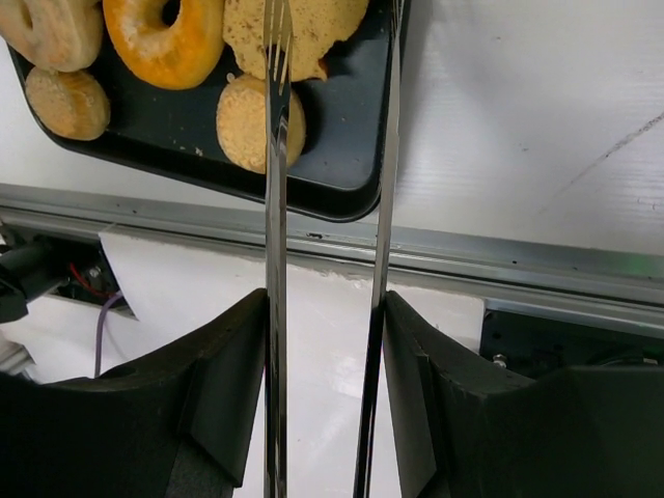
If you tore the picture into two strips with a vertical tear separating the bread located at <324, 23> from the bagel located at <173, 57>, which strip would the bread located at <324, 23> be on, the right or left strip? Return JSON. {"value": "right"}
Which side of the small roll located at <70, 103> do I put my fingers on to slide it farther from the gripper, right or left, in the camera view? Return JSON. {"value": "right"}
Which way does the bread located at <324, 23> slide in the picture if it's pulled toward the small roll located at <70, 103>, right or left? Return JSON. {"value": "left"}
If you read the photo like a line of Hebrew text, does the bagel located at <173, 57> come after or before the middle? Return JSON. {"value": "after"}
